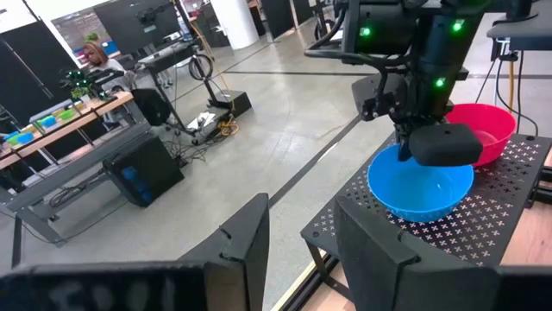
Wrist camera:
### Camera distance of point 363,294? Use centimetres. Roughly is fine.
Roughly 8 centimetres.

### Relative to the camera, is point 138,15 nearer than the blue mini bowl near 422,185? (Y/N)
N.

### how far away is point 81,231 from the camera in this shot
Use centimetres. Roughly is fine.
Roughly 242 centimetres.

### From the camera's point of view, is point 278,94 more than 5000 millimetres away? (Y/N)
N.

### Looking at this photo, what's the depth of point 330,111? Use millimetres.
Roughly 2785 millimetres.

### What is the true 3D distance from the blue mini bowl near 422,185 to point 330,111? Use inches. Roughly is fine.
Roughly 97 inches.

